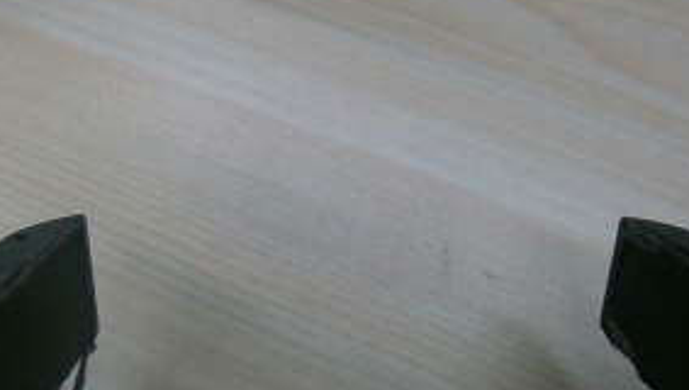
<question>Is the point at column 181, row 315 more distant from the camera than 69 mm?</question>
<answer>Yes</answer>
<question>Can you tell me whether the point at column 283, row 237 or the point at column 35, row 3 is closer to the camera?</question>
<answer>The point at column 283, row 237</answer>
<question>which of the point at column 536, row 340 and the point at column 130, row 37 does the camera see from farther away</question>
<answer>The point at column 130, row 37</answer>
